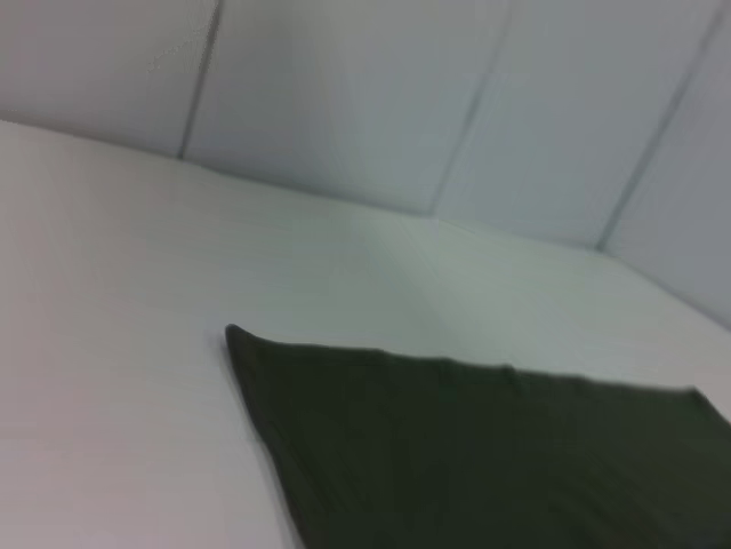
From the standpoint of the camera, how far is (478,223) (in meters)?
1.115

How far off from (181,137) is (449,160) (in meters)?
0.391

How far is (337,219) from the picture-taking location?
2.976 feet

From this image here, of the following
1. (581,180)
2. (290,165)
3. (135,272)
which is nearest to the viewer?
(135,272)

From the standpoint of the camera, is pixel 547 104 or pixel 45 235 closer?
pixel 45 235

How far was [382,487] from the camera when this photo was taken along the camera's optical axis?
417mm

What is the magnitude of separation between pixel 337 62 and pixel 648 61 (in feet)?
1.693

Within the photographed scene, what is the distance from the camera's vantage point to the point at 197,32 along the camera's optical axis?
83.5cm

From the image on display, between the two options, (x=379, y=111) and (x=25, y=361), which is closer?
(x=25, y=361)

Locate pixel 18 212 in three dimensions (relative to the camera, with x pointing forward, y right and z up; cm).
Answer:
(60.8, -29.3, 5.8)

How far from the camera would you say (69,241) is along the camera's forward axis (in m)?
0.586

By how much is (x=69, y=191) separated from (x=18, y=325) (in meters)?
0.273

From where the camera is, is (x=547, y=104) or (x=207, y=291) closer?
(x=207, y=291)

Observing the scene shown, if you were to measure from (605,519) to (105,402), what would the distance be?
1.073 ft

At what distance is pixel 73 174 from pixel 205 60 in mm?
225

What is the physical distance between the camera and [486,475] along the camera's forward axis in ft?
1.530

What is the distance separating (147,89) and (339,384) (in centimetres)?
51.1

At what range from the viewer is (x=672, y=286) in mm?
1155

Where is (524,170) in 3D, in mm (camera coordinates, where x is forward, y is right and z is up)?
(1102, 264, 170)

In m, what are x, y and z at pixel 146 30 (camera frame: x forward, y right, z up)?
(0.816, -0.245, 0.289)

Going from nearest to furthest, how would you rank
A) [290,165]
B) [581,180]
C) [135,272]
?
[135,272], [290,165], [581,180]

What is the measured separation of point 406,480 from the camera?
0.431 m

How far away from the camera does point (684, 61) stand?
3.685 ft
